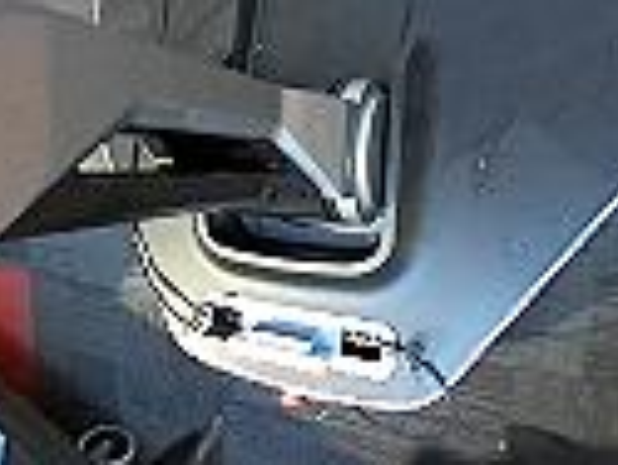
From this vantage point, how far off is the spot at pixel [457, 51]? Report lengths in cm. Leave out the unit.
39.3
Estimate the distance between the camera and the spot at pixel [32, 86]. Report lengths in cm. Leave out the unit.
13.5
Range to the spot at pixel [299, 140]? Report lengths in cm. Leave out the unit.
28.5
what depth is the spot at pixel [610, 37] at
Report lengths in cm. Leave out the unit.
34.8
